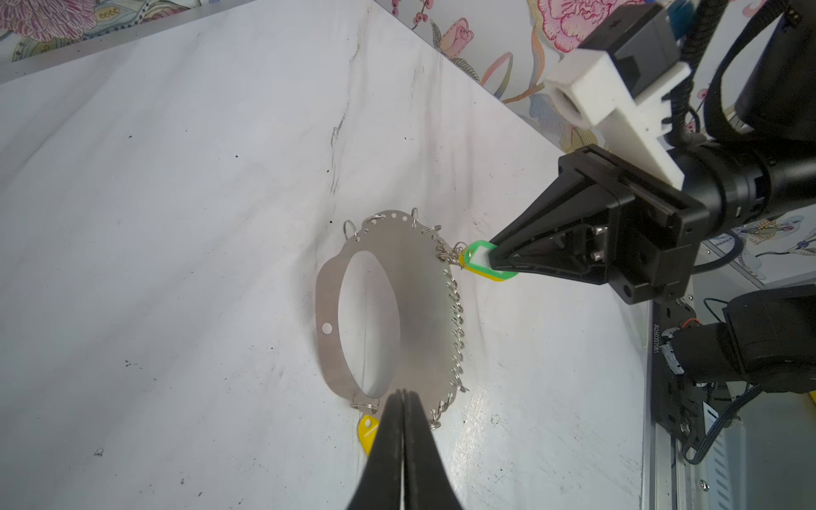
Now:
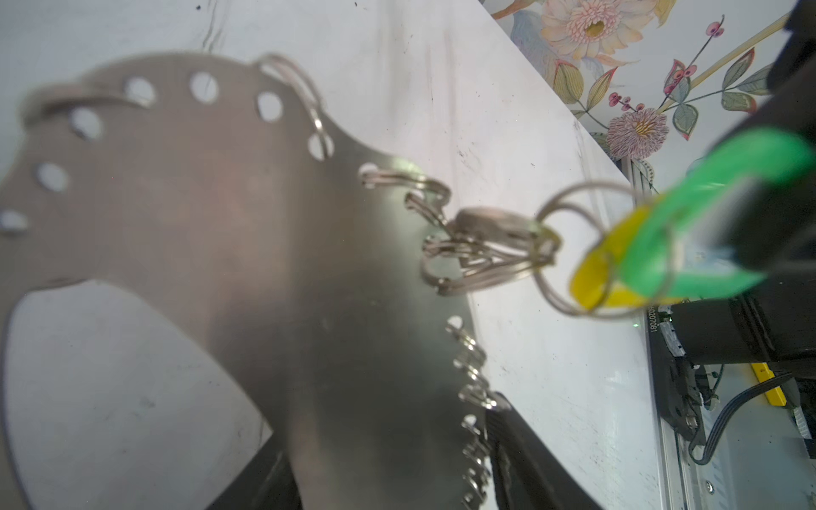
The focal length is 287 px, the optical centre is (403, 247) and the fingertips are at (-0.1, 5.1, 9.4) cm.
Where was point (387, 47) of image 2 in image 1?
[425, 161]
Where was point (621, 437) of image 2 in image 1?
[604, 426]
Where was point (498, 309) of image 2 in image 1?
[497, 326]
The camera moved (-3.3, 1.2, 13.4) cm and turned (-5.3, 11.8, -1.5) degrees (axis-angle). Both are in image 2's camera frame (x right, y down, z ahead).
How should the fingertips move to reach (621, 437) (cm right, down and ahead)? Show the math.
In image 1: (604, 426)
Lens distortion: small
Without the rotation = (604, 426) rotated by (5.3, -11.8, 1.5) degrees = (516, 379)
Parallax in x = 516 - 621 = -105 px
Pixels from centre = 516 - 403 = 113 px
Depth = (focal length * move right - pixels from centre * move ahead) / parallax = (287 * (-3.3) - 113 * 13.4) / (-105) = (-947.1 - 1514.2) / (-105) = -2461.3 / (-105) = 23.4 cm
Right of the camera ≈ 17.8 cm
Down from the camera ≈ 14.5 cm
From the fingertips = (right, down, depth) - fingertips = (17.8, 14.5, 23.4) - (-0.1, 5.1, 9.4) = (17.9, 9.4, 14.0) cm
Would closing now pinch that exact spot? no
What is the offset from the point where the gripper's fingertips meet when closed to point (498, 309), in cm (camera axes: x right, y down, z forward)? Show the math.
In image 1: (497, 326)
Lens distortion: small
Without the rotation = (497, 326) rotated by (5.3, -11.8, 1.5) degrees = (432, 297)
Parallax in x = 432 - 498 = -66 px
Pixels from centre = 432 - 403 = 29 px
Depth = (focal length * move right - pixels from centre * move ahead) / parallax = (287 * (-3.3) - 29 * 13.4) / (-66) = (-947.1 - 388.6) / (-66) = -1335.7 / (-66) = 20.2 cm
Right of the camera ≈ 6.7 cm
Down from the camera ≈ 4.1 cm
From the fingertips = (right, down, depth) - fingertips = (6.7, 4.1, 20.2) - (-0.1, 5.1, 9.4) = (6.8, -1.0, 10.8) cm
Would closing now pinch that exact spot? no
